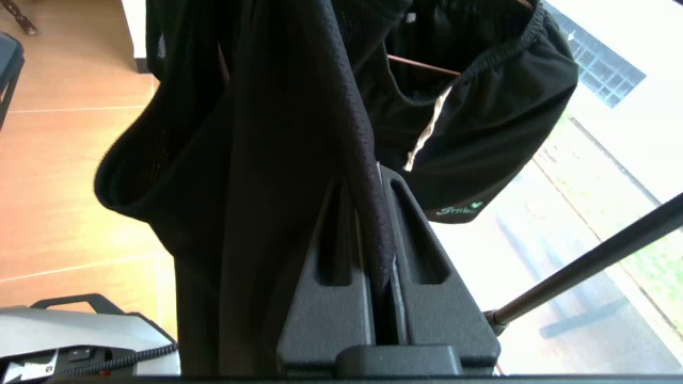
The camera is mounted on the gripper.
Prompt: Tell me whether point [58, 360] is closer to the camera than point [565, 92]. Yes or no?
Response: no

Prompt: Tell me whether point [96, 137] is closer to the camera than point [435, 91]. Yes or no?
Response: no

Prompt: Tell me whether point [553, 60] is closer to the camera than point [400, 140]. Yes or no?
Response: yes

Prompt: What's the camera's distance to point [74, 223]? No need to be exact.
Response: 128 cm

